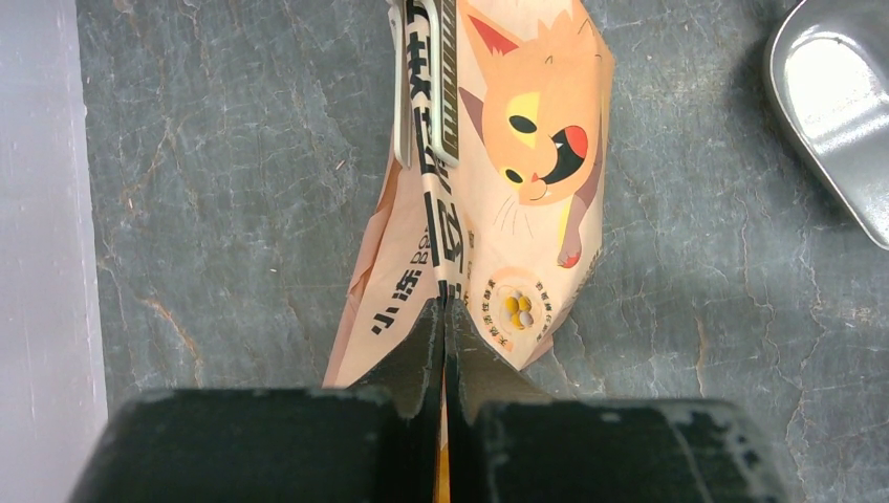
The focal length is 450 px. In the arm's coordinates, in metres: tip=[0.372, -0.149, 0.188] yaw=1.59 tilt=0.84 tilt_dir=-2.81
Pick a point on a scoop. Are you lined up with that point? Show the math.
Scoop: pixel (828, 44)
Spot straight below the gripper: (479, 288)
Offset right in the image ≈ 0.167 m
Offset up in the image ≈ 0.127 m
Image right, in the arm's axes = (cos(yaw), sin(yaw)) = (cos(1.59), sin(1.59)) = (-0.019, 1.000)
Image up, in the arm's axes = (-sin(yaw), cos(yaw)) = (-1.000, -0.019)
Move = offset right * image right + offset up * image up = 0.167 * (-0.019, 1.000) + 0.127 * (-1.000, -0.019) = (-0.130, 0.165) m
Target = tip + move = (0.372, -0.149) + (-0.130, 0.165) = (0.242, 0.016) m
Length of the move = sqrt((-0.130)^2 + 0.165^2) = 0.210 m
Lined up (within 0.02 m)? 0.210 >= 0.02, so no
